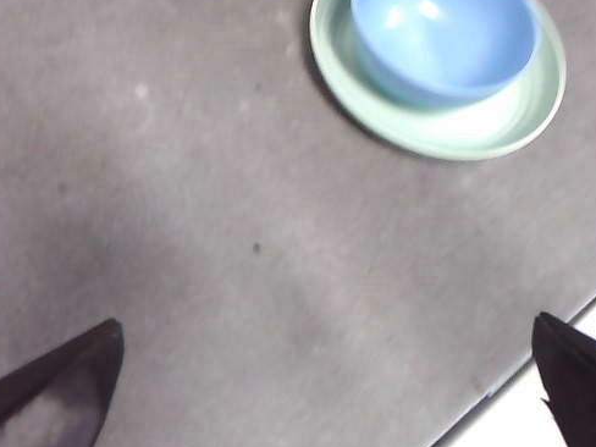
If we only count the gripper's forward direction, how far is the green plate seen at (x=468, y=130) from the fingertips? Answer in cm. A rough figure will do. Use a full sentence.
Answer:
In the pointing direction, the distance still to close between the jaws and the green plate seen at (x=468, y=130) is 30 centimeters.
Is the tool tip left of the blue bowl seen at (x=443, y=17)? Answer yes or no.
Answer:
Yes
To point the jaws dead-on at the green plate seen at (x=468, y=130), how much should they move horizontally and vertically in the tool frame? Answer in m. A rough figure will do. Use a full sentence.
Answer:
In the gripper's frame, pointing the fingers straight at the green plate seen at (x=468, y=130) calls for a shift of 0.10 meters right and 0.03 meters down.
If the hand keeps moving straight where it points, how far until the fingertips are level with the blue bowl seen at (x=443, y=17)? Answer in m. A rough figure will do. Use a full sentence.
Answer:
Moving straight along its axis, the tool tip reaches the level of the blue bowl seen at (x=443, y=17) after 0.36 meters.
